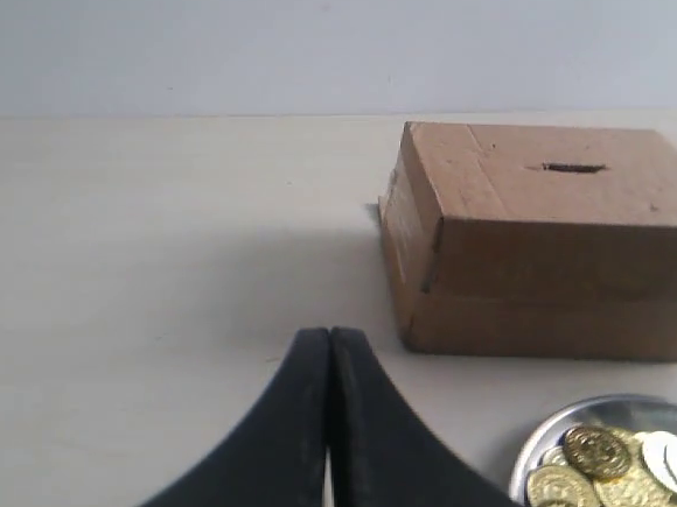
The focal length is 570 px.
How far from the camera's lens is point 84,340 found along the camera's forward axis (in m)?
0.369

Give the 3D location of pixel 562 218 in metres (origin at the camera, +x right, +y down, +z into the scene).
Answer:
(0.125, -0.020, 0.325)

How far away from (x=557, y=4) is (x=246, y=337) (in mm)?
538

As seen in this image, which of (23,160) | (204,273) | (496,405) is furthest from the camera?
(23,160)

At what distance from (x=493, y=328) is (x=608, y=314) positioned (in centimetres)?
7.0

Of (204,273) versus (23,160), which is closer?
(204,273)

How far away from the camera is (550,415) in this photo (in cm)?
32.9

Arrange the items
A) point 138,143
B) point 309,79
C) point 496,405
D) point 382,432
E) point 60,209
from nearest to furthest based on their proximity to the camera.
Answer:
point 382,432 → point 496,405 → point 60,209 → point 138,143 → point 309,79

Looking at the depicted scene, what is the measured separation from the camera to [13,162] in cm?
54.7

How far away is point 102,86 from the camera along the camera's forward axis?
62.4 centimetres

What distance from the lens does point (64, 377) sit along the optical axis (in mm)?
345

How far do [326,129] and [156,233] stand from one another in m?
0.265

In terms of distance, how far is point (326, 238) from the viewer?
0.481 meters

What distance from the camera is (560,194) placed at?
13.66 inches

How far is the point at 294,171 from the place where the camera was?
0.570 m

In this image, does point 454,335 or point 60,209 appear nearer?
point 454,335

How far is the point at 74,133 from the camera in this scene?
0.606 m

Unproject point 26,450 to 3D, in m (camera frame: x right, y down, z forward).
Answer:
(-0.161, 0.101, 0.304)

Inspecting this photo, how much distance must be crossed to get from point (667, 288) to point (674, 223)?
44 mm

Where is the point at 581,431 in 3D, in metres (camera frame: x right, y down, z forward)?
(0.133, 0.097, 0.326)

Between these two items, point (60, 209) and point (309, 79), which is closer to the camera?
point (60, 209)

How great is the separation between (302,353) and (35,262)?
0.392 metres

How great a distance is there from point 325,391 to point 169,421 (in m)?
0.261
